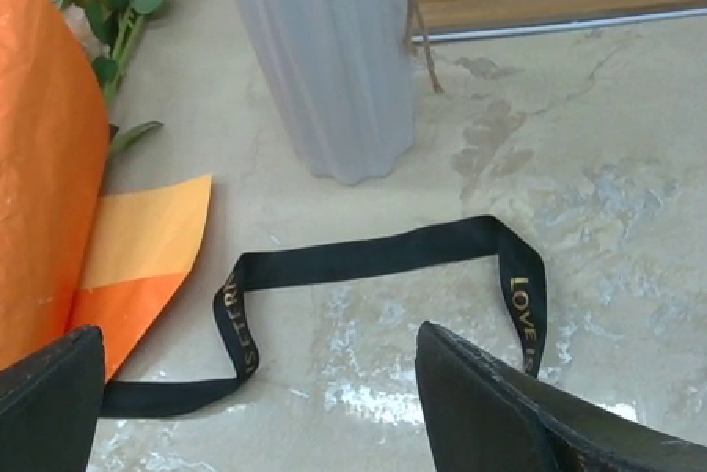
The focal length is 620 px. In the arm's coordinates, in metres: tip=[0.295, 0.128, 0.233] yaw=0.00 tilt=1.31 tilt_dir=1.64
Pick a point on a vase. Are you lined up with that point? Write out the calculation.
Vase: pixel (326, 32)
Spot straight below the gripper: (370, 451)
Gap right in the image ≈ 0.011 m (measured in the arm's xy plane; from this camera angle, the point appears left of the landing spot)
Gap up in the image ≈ 0.155 m
Image right, in the arm's axes = (cos(yaw), sin(yaw)) = (cos(0.00), sin(0.00)) = (1.000, 0.000)
Image up, in the arm's axes = (-sin(yaw), cos(yaw)) = (0.000, 1.000)
Move = gap right × image right + gap up × image up = 0.011 × (1.000, 0.000) + 0.155 × (0.000, 1.000) = (0.011, 0.155) m
Goal = tip + move = (0.295, 0.128) + (0.011, 0.155) = (0.306, 0.283) m
Length of the move = √(0.011² + 0.155²) = 0.155 m
Lined up (within 0.02 m)? 0.155 ≥ 0.02, so no
